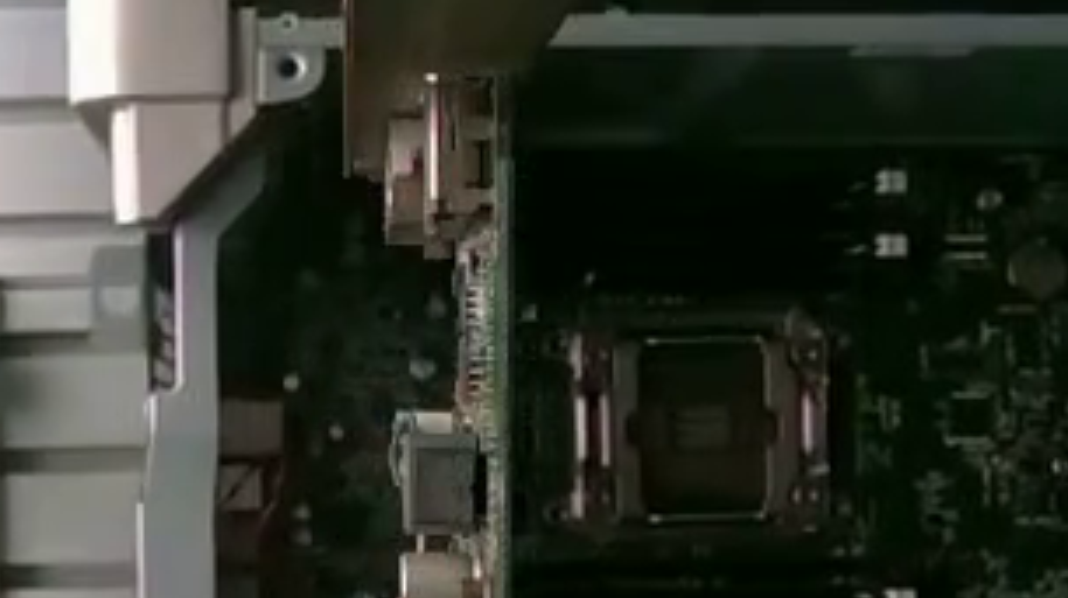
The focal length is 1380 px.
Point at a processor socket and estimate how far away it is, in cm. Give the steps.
Location: (705, 407)
Opposite edges: (576, 419), (824, 419)
Span in the image = 824 - 576 = 248 px
Actual span ≈ 8.2 cm
Depth = focal length · actual span / span in the image = 1380 · 8.2 / 248 = 45.6 cm
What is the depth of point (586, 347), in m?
0.453
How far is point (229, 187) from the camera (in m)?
0.319
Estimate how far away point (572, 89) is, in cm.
38.3
